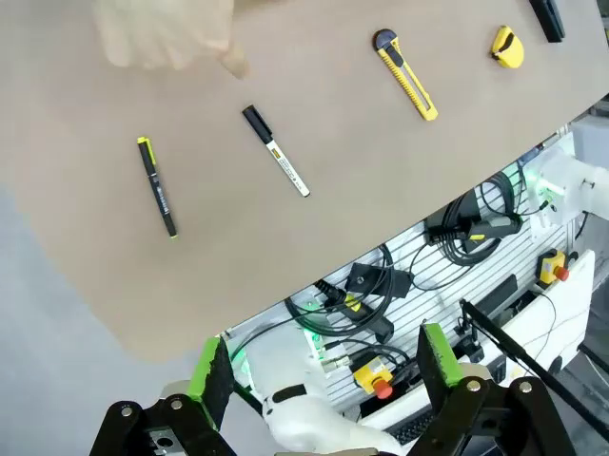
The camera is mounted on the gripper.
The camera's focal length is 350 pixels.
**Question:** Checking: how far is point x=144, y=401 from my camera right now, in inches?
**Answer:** Close to 62.2 inches.

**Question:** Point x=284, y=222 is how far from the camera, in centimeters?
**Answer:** Looks like 46.0 centimeters.

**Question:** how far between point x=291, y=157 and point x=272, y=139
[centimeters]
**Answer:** Around 3.6 centimeters, point to point.

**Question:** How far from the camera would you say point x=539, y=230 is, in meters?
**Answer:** The camera is 0.780 meters from point x=539, y=230.

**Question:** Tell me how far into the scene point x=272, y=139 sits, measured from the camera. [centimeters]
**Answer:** Around 41.0 centimeters.

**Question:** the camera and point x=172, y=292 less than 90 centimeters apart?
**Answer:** Yes

